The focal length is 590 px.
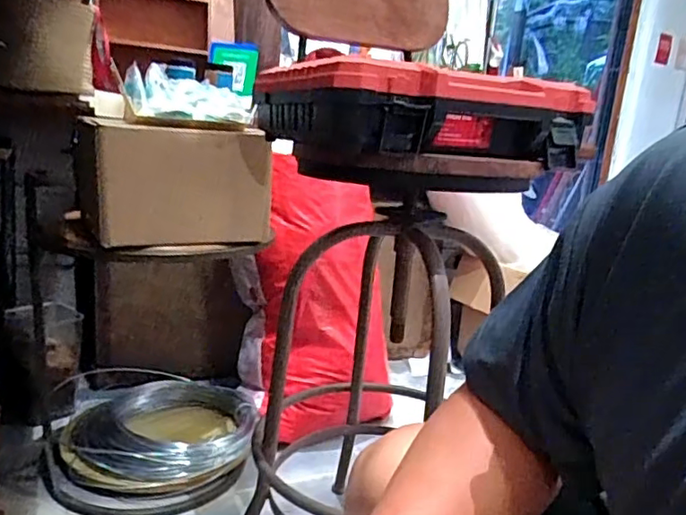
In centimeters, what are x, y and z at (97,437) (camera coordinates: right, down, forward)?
(-46.4, 34.0, 111.6)

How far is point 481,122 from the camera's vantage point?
673mm

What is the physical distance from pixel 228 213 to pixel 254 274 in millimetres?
383

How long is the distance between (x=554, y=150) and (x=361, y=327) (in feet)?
2.59

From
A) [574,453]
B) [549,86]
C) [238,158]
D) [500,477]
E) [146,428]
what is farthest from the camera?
[146,428]

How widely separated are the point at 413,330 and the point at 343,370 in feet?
1.92

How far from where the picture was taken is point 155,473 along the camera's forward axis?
1.13 metres

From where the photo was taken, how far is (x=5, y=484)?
1141mm

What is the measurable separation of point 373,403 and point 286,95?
3.153ft

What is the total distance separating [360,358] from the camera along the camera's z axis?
4.704 ft

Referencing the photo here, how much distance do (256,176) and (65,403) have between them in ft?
2.63

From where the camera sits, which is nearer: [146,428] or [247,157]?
[247,157]

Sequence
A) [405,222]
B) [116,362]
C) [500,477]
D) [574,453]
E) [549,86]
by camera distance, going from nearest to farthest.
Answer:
[574,453]
[500,477]
[549,86]
[405,222]
[116,362]

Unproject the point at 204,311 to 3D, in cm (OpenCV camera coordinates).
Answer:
(-34.6, 13.7, 148.2)

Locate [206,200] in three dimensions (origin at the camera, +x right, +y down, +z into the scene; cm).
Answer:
(-23.6, -9.8, 103.1)

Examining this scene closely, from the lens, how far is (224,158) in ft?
3.29

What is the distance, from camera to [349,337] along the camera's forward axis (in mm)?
1377

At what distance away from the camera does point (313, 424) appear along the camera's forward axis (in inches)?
53.11

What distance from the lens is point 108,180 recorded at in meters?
0.96

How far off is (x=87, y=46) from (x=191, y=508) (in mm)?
1015

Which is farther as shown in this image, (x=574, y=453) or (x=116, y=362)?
(x=116, y=362)

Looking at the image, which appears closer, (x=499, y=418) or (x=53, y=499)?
(x=499, y=418)

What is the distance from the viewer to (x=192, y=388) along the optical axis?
144.8cm
